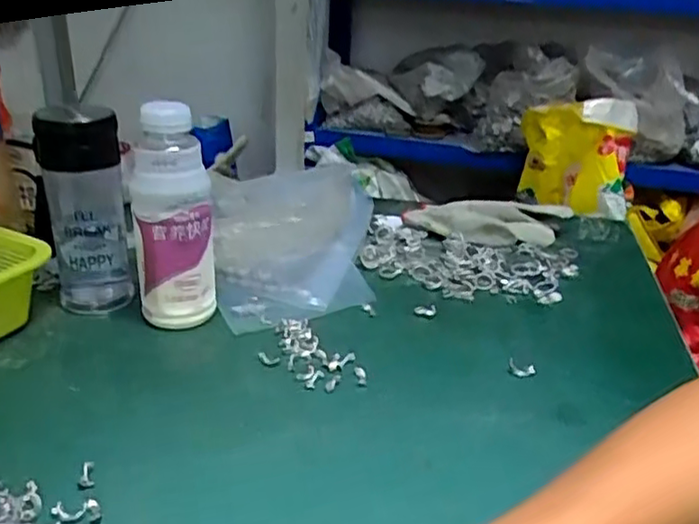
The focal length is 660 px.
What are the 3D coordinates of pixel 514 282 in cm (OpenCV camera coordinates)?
(17.6, 2.2, 70.6)

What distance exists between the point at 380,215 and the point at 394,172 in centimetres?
127.9

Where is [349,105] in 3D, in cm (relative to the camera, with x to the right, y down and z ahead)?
(-0.1, -47.2, 200.1)

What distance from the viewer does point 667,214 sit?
1863 millimetres

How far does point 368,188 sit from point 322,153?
177 mm

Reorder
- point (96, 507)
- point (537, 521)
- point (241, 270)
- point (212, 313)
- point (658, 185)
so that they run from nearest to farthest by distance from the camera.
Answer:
point (537, 521), point (96, 507), point (212, 313), point (241, 270), point (658, 185)

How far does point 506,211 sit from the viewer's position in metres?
0.83

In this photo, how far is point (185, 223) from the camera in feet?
1.84

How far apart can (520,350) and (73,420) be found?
1.243ft

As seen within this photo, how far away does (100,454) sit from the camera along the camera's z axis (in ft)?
1.47

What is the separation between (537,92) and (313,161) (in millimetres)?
663

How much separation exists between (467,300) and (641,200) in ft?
4.56

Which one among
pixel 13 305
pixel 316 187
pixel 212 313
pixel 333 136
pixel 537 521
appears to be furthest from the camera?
pixel 333 136

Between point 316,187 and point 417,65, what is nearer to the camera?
point 316,187

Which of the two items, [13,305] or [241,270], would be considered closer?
[13,305]

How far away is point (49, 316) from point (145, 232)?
0.441 ft

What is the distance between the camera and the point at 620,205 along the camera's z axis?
64.60 inches

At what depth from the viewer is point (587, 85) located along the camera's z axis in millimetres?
1811

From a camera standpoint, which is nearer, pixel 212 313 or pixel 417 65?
pixel 212 313

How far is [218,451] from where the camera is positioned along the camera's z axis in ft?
1.54

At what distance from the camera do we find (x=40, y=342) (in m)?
0.57

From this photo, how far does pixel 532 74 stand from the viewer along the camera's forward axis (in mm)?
1955

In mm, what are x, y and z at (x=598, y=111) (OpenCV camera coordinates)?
(578, -350, 1536)
